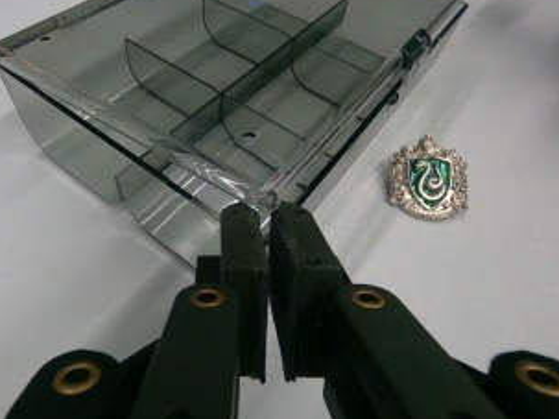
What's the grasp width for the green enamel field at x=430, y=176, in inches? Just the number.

0.7

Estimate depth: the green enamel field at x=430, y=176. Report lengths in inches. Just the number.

7.0

